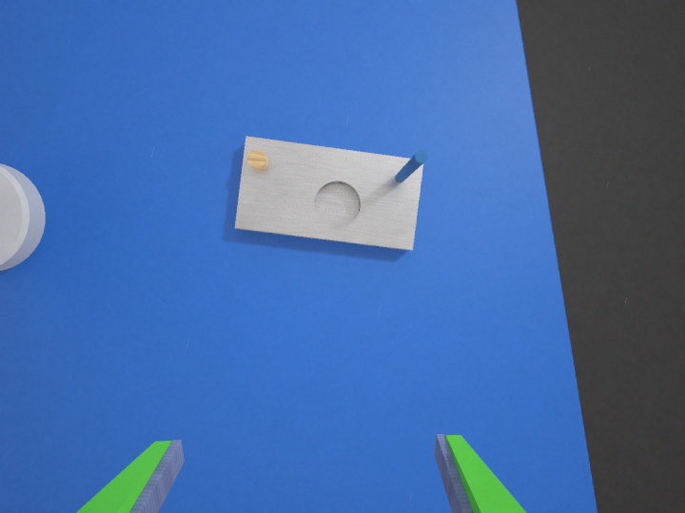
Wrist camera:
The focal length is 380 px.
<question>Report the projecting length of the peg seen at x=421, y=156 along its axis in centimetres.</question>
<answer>~7.0 centimetres</answer>
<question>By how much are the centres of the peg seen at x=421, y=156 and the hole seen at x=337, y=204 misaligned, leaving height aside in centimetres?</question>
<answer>~5.5 centimetres</answer>
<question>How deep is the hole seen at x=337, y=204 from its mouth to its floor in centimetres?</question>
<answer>~1.4 centimetres</answer>
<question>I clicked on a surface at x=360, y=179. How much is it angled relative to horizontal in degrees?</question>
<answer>~0 deg</answer>
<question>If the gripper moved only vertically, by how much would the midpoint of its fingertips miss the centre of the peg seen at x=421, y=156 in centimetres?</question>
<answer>~12.9 centimetres</answer>
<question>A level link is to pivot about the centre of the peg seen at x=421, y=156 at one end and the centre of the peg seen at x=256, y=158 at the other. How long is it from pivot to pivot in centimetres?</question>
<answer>~11.4 centimetres</answer>
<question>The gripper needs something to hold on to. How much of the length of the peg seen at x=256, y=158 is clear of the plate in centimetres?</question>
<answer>~1.1 centimetres</answer>
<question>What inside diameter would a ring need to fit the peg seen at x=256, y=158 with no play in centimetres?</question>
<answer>~1.4 centimetres</answer>
